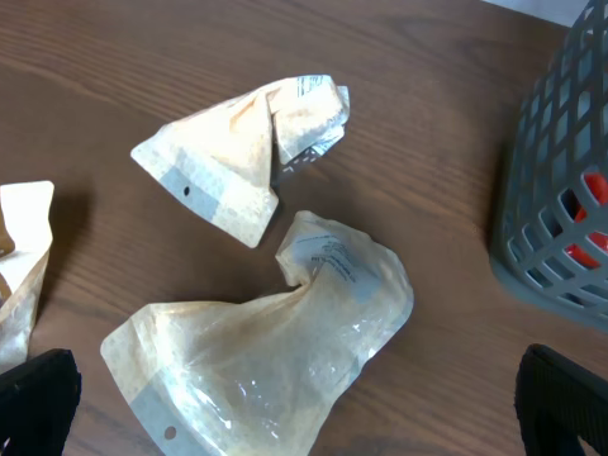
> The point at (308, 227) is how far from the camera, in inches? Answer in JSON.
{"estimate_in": 12.0}
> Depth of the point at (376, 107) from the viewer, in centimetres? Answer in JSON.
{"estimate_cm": 43.5}
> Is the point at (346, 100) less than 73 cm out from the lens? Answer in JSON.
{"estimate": true}
